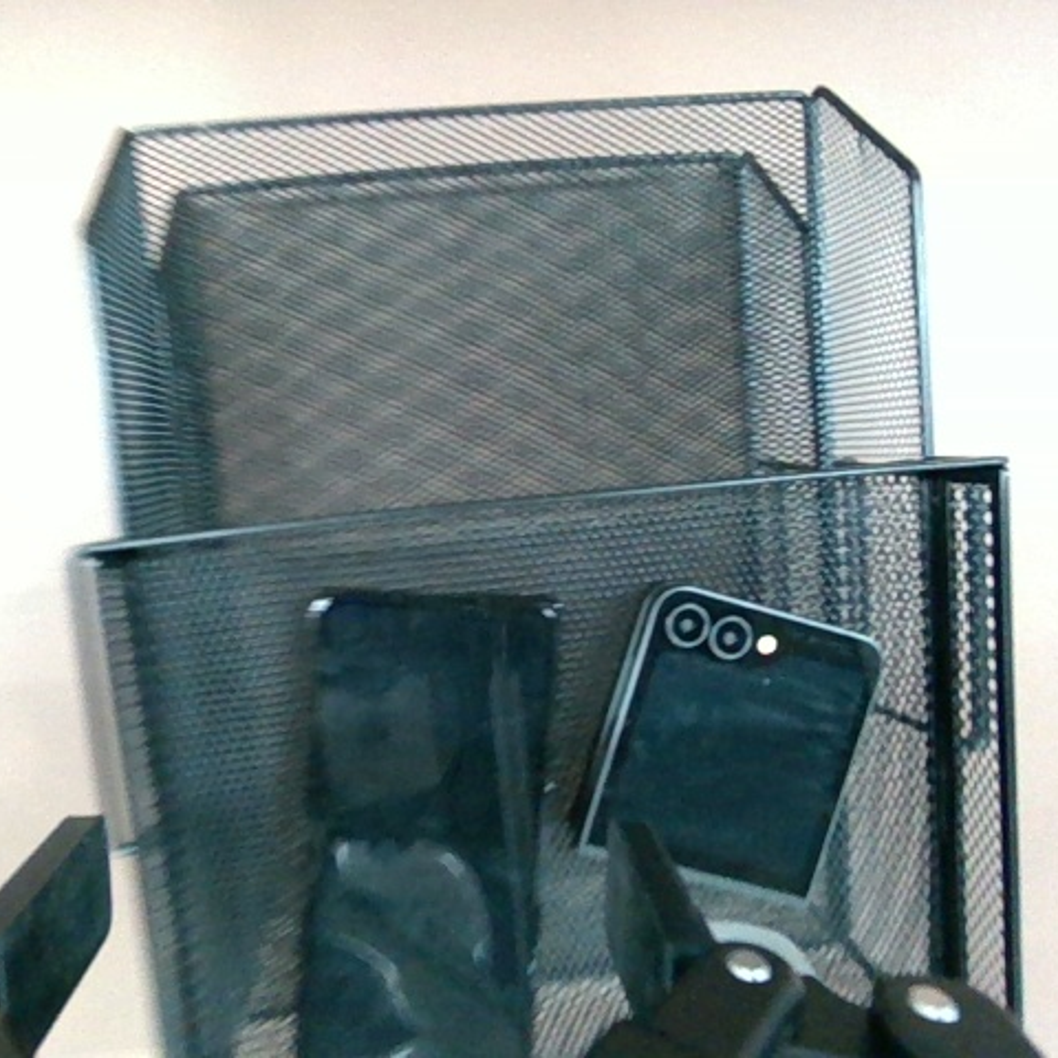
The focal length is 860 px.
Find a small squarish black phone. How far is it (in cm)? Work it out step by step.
Location: (739, 739)
Edge pixels: (692, 872), (768, 609)
Apparent span = sqrt((768 - 692)**2 + (872 - 609)**2) = 274 px
Physical span ~ 7.9 cm
Depth = focal length * physical span / apparent span = 860 * 7.9 / 274 = 24.8 cm
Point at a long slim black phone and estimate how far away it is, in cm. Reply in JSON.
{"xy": [428, 772], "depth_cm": 24.4}
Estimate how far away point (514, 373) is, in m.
0.37
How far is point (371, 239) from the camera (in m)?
0.36
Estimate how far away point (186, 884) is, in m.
0.27
